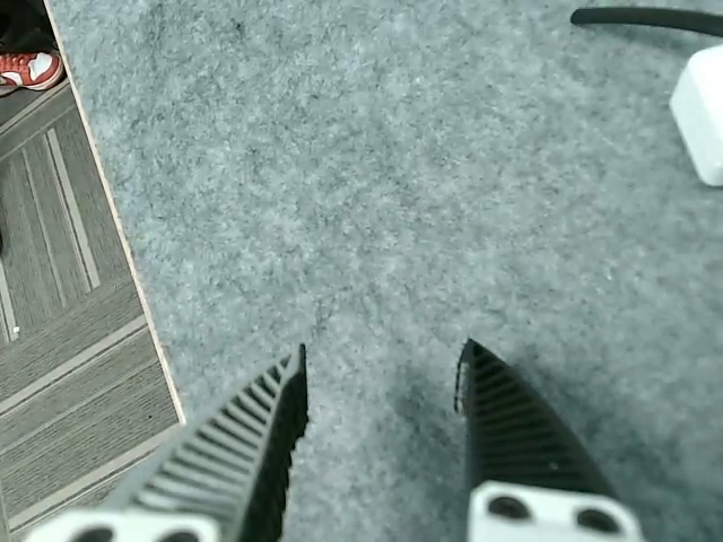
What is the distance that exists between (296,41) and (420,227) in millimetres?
91

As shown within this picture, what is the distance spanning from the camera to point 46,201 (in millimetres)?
1306

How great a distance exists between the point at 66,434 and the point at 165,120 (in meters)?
1.146

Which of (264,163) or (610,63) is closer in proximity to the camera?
(610,63)

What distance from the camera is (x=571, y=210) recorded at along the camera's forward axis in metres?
0.144

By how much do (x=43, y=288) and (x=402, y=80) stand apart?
1.326 meters

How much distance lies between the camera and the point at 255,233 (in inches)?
6.96

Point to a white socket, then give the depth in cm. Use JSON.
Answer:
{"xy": [706, 125], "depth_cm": 12.2}

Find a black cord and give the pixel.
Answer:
(644, 17)

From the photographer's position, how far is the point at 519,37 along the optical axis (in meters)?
0.162

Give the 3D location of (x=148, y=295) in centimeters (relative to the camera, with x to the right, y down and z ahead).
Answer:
(-7.6, 0.8, 18.4)

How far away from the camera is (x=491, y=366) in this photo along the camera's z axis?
0.373ft

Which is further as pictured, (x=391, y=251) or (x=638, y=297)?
(x=391, y=251)

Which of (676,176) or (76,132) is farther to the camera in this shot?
(76,132)

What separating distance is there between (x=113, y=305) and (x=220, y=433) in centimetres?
118.9

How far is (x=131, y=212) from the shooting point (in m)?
0.197

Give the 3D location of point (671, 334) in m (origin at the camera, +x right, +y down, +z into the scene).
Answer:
(0.078, 0.016, 0.129)

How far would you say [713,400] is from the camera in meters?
0.122

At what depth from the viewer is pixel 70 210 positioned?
1.271 meters
